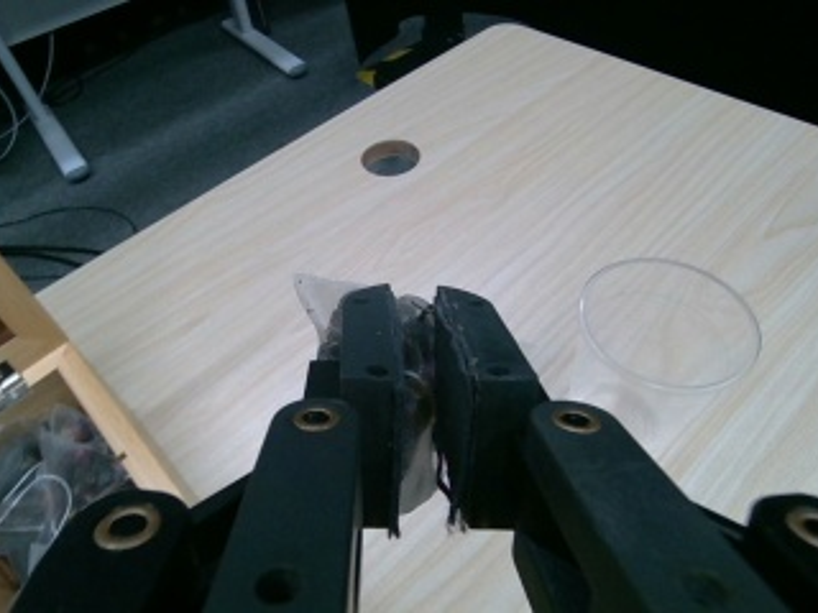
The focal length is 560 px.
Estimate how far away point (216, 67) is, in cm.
192.0
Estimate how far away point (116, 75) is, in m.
1.970
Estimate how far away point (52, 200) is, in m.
1.555
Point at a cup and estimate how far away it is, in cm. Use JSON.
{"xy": [671, 323], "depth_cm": 26.8}
